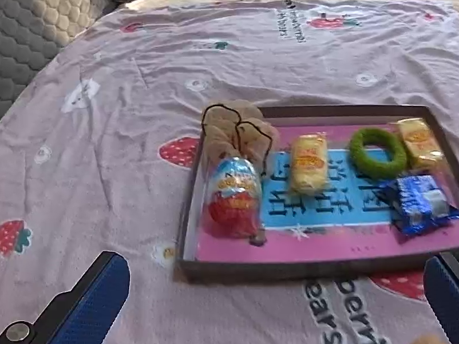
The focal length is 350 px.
Prompt: Which way must the camera pan, right or left, for the tray near x=340, y=231 to arrive at the middle of the frame?
A: left
B: right
Response: B

Prompt: In a left-right flipped copy of this picture, which side would the yellow rice-cracker packet near x=308, y=149 be on relative to the blue snack packet near x=423, y=208, left or right?
A: right
B: left
Response: A

Prompt: Sweeping the yellow rice-cracker packet near x=308, y=149 closer to the blue snack packet near x=423, y=208: fingers go on which side of the yellow rice-cracker packet near x=308, y=149, right or left, in the camera view?
A: right
B: left
Response: B

Prompt: For a loop over y counting down from height-1 in top-left-origin pixel coordinates, which is reached first, the blue snack packet near x=423, y=208 or the yellow rice-cracker packet near x=308, y=149?
A: the yellow rice-cracker packet
B: the blue snack packet
Response: B

